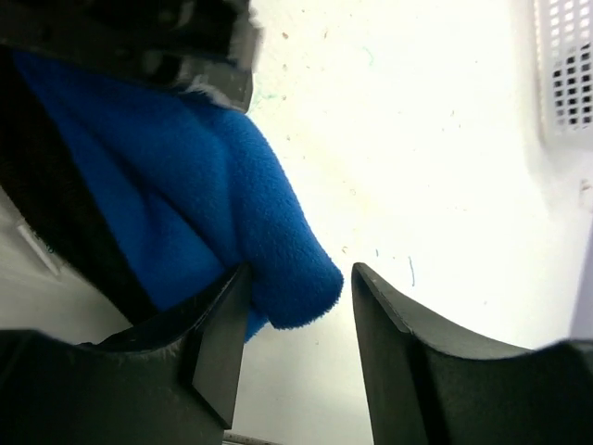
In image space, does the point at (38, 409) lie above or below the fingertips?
Below.
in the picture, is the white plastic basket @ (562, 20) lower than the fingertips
No.
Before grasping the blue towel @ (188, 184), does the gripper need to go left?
Yes.
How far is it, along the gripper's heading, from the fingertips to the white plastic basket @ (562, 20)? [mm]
321mm.
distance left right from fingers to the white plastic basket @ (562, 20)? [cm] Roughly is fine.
Right 27cm.
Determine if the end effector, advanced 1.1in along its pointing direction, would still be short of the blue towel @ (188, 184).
No.
